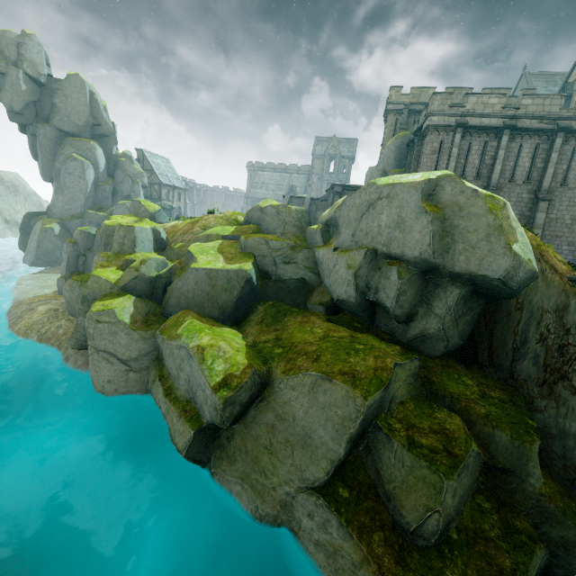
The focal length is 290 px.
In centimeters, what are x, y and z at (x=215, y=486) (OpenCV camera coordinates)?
(-250, 685, 994)

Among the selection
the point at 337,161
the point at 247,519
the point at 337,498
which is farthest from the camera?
the point at 337,161

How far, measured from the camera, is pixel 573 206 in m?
19.9

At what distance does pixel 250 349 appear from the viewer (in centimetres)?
1109

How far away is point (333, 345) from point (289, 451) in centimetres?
361

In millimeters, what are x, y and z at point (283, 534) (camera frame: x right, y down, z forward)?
(-153, 7599, 8891)

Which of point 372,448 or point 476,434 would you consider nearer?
point 372,448

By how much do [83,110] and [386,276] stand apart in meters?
49.3

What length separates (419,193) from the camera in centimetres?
1013

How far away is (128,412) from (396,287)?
1361cm

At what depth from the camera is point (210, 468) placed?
401 inches

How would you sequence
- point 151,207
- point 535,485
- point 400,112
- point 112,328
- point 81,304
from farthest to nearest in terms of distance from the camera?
point 400,112 > point 151,207 > point 81,304 > point 112,328 > point 535,485

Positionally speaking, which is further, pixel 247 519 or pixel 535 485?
pixel 247 519

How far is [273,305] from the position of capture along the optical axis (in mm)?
13734

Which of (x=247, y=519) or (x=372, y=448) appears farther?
(x=247, y=519)

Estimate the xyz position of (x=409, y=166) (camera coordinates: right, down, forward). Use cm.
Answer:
(1092, -1084, 2578)

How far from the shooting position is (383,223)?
11.3 meters

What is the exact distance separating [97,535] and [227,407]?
7518 mm

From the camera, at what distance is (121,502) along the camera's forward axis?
34.8 ft

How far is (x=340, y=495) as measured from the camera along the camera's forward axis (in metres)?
7.84

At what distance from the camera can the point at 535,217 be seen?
1994cm

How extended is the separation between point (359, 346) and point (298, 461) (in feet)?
13.3

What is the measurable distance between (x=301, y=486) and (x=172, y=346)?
6.91 metres
